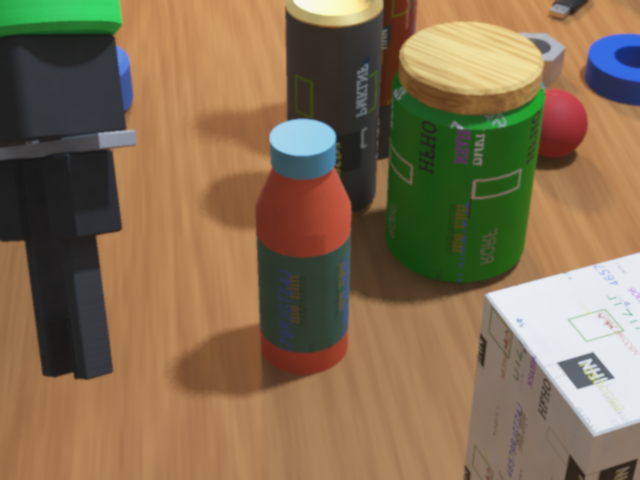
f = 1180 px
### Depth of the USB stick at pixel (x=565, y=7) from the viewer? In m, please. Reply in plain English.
I'd estimate 0.902 m.

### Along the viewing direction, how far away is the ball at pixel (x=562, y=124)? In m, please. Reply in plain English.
The camera is 0.724 m from the ball at pixel (x=562, y=124).

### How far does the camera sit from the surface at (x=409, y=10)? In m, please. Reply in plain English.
About 0.698 m from the camera.

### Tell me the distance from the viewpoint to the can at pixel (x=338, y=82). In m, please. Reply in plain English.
0.640 m.

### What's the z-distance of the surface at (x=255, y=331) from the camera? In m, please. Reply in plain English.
The surface at (x=255, y=331) sits about 0.625 m away.

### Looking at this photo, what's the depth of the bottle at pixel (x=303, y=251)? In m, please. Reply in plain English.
Maybe 0.550 m.

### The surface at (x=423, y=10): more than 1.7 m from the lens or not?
no

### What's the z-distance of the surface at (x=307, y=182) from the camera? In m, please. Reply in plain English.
I'd estimate 0.537 m.

